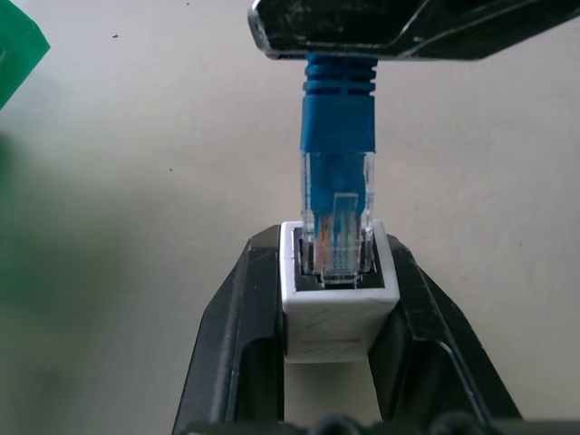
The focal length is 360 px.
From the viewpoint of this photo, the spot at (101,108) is 12.5 centimeters away.
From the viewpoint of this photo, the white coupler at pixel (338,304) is 6.4 centimeters away.
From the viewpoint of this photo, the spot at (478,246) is 10.7 centimeters away.
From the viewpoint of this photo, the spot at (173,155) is 11.8 centimeters away.
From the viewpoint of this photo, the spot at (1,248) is 9.7 centimeters away.
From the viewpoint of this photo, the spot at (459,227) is 11.0 centimeters away.
